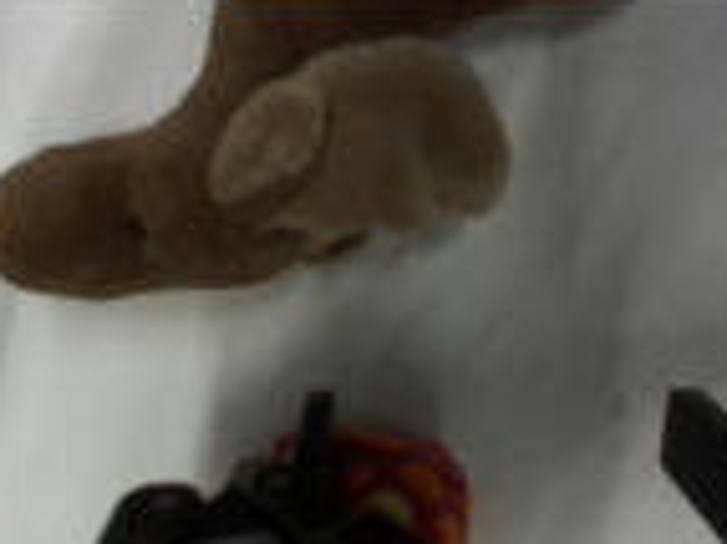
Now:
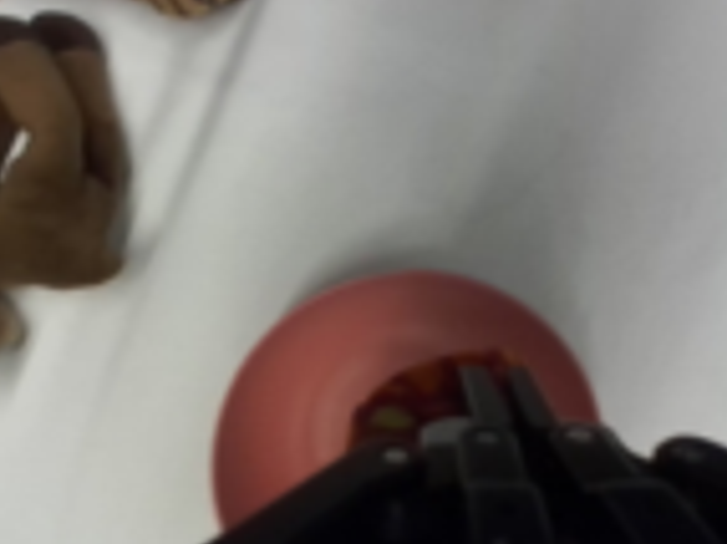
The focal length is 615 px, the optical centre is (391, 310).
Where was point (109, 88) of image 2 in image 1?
out of view
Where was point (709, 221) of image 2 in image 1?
out of view
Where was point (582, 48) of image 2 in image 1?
out of view
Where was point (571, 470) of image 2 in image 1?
on the gripper
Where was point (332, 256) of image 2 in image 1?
out of view
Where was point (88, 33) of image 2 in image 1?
out of view
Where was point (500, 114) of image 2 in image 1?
out of view
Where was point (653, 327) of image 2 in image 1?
out of view
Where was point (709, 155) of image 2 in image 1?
out of view
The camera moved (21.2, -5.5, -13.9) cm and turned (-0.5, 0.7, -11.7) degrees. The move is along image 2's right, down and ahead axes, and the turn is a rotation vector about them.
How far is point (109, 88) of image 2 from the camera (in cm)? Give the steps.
Same point in image 1: out of view, so can't triangulate
Depth by eye ~ 29.9 cm
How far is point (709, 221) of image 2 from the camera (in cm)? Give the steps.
Same point in image 1: out of view, so can't triangulate
Depth by eye ~ 32.3 cm
